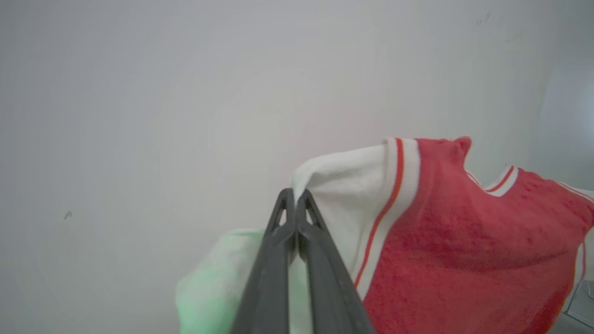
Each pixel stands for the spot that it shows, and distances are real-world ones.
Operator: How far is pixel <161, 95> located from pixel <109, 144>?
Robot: 7.5 cm
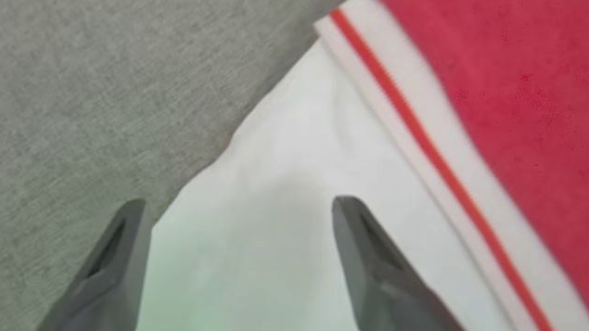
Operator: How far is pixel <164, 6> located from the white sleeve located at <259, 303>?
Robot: 10.6 cm
